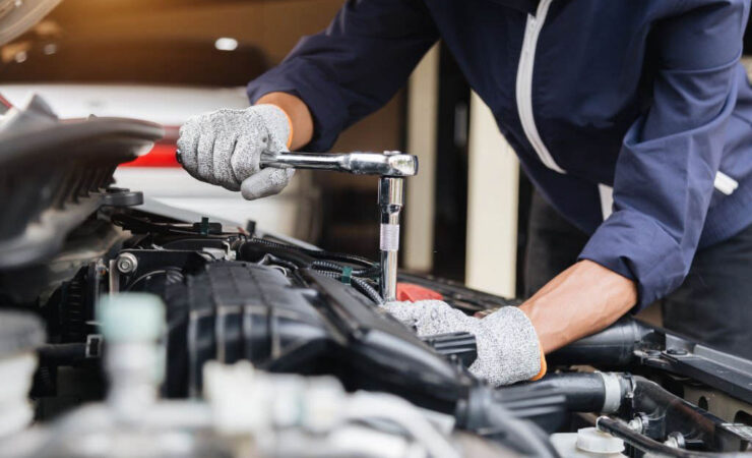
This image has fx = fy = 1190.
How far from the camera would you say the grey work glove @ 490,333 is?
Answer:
About 125.7 cm from the camera.
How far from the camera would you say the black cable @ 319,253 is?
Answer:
About 153.2 cm from the camera.
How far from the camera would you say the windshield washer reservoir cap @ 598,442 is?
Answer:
About 118.9 cm from the camera.
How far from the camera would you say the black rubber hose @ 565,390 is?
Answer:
About 124.9 cm from the camera.
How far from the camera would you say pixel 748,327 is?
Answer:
About 176.1 cm from the camera.
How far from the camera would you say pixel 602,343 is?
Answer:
About 139.7 cm from the camera.
